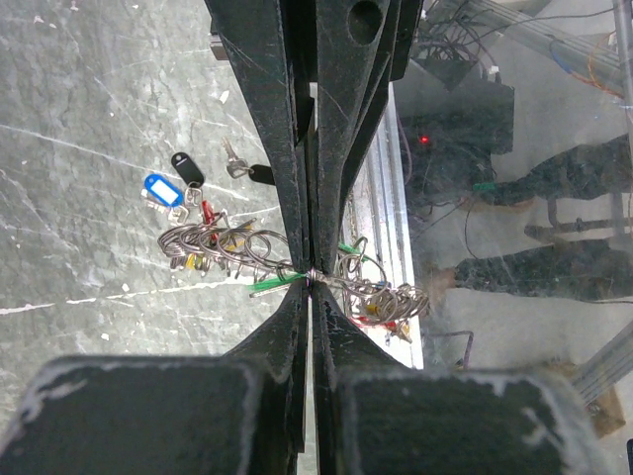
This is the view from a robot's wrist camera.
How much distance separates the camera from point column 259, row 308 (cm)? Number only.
47.2
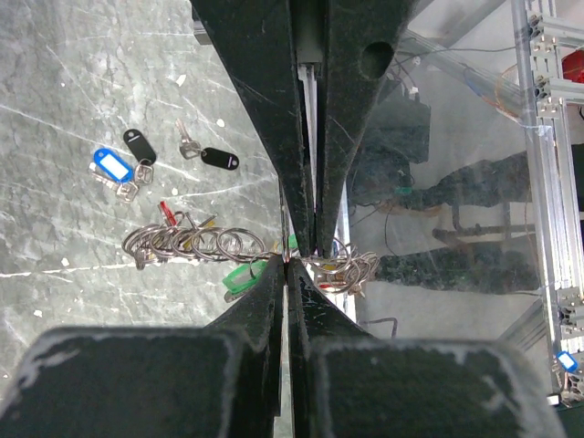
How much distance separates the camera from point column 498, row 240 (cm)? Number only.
62.1
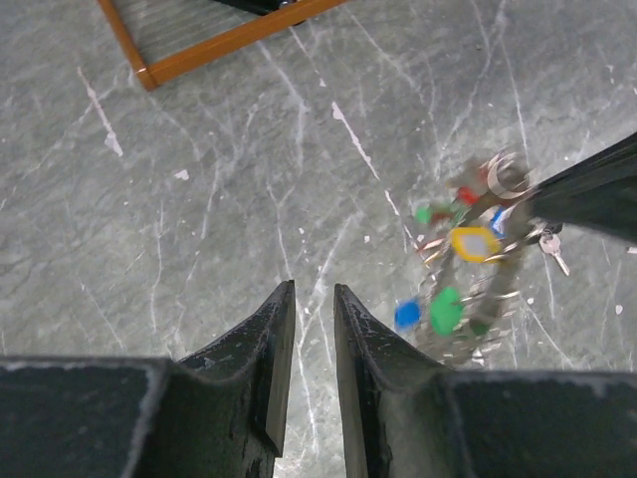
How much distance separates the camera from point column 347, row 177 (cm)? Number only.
42.1
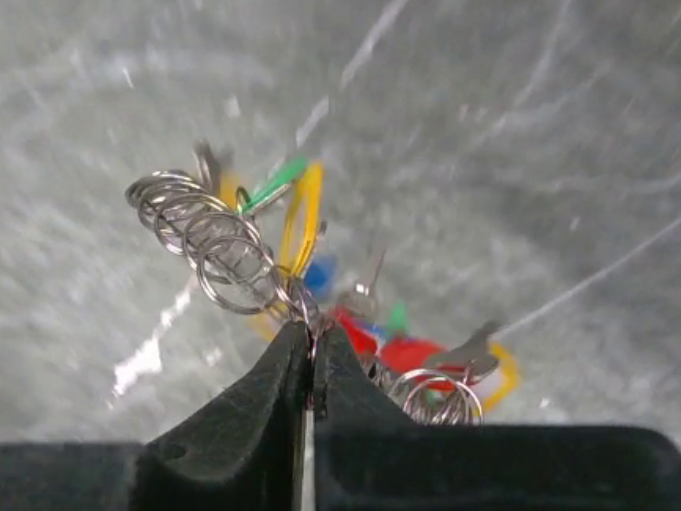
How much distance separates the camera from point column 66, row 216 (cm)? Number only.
37.2
